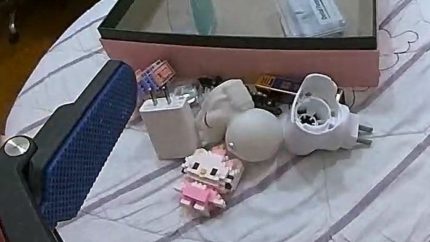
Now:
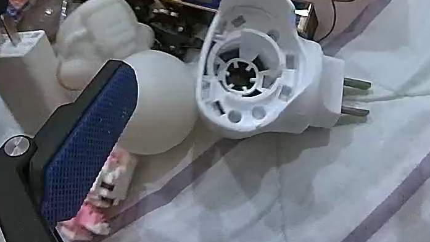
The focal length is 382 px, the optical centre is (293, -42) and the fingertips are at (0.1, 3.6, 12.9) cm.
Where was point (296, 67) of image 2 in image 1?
[336, 116]
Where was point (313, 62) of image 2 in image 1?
[344, 113]
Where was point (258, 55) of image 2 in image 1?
[316, 112]
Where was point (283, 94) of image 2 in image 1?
[329, 127]
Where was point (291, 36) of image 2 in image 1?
[334, 101]
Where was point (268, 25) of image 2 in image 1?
[323, 96]
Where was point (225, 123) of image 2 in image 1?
[299, 142]
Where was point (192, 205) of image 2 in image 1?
[276, 190]
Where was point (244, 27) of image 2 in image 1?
[311, 96]
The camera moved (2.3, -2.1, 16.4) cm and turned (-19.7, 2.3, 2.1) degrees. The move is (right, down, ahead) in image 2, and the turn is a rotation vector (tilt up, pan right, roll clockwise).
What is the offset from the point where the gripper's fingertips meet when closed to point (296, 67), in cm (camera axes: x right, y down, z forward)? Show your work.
Same point in image 1: (336, 116)
Lens distortion: too large to triangulate
Depth by eye ≈ 13.5 cm
Right of the camera = (x - centre x) · depth / focal length = (296 - 293) · 13.5 / 382 = 0.1 cm
Down from the camera = (y - centre y) · depth / focal length = (67 - (-42)) · 13.5 / 382 = 3.9 cm
From the fingertips = (right, down, depth) - fingertips = (0.1, 3.9, 13.5) - (0.1, 3.6, 12.9) = (0.0, 0.3, 0.6) cm
Between the fingers? yes
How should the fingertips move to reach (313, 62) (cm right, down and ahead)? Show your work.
Same point in image 1: (344, 113)
Lens distortion: too large to triangulate
Depth by eye ≈ 13.5 cm
Right of the camera = (x - centre x) · depth / focal length = (313 - 293) · 13.5 / 382 = 0.7 cm
Down from the camera = (y - centre y) · depth / focal length = (62 - (-42)) · 13.5 / 382 = 3.7 cm
From the fingertips = (right, down, depth) - fingertips = (0.7, 3.7, 13.5) - (0.1, 3.6, 12.9) = (0.6, 0.1, 0.6) cm
Between the fingers? maybe
